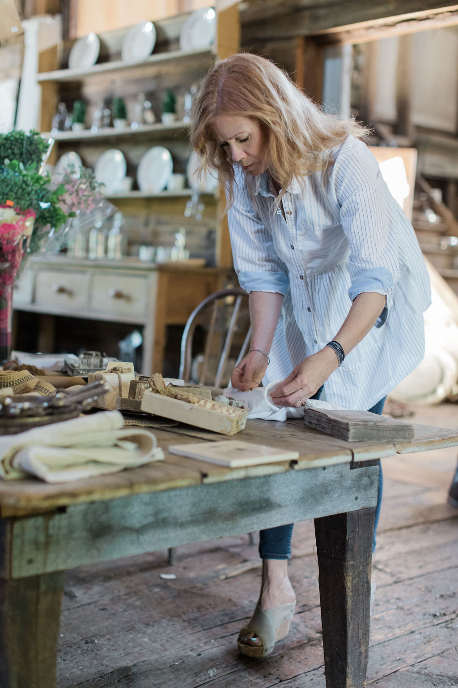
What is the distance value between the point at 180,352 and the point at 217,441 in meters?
3.12

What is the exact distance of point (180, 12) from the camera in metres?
4.93

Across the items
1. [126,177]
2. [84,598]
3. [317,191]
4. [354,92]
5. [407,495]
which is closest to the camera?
[317,191]

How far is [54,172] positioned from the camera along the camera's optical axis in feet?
6.80

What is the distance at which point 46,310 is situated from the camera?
158 inches

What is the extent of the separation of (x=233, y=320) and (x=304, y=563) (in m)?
0.83

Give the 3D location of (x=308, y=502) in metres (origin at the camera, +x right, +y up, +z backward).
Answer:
(0.12, -0.23, -1.05)

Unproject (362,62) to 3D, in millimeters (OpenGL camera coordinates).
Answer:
(1187, 2512, -6332)

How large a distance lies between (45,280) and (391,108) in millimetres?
4096

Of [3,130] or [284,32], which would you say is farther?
[284,32]

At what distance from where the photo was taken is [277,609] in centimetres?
156

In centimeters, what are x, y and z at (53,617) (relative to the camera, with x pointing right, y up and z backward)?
(-21, -32, -84)

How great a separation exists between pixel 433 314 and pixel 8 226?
13.4 ft

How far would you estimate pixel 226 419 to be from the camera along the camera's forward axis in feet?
3.52

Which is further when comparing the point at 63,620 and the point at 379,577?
the point at 379,577

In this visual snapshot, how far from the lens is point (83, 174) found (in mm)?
1951

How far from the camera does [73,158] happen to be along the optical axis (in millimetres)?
4590

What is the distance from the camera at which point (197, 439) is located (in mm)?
1062

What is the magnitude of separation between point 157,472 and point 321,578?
501mm

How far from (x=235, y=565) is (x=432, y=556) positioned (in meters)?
0.64

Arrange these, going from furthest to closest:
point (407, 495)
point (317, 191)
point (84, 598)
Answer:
point (407, 495)
point (84, 598)
point (317, 191)

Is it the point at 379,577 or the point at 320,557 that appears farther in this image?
the point at 379,577

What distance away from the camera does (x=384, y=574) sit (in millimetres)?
2057
